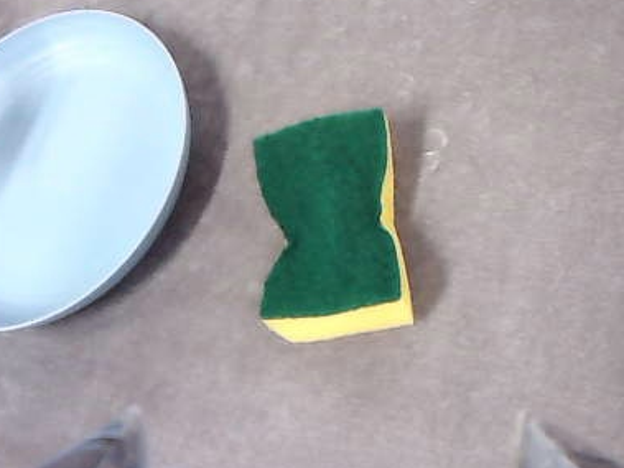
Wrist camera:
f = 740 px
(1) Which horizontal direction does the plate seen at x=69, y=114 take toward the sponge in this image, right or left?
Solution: Right.
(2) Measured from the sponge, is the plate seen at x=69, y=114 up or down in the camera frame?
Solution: Up.
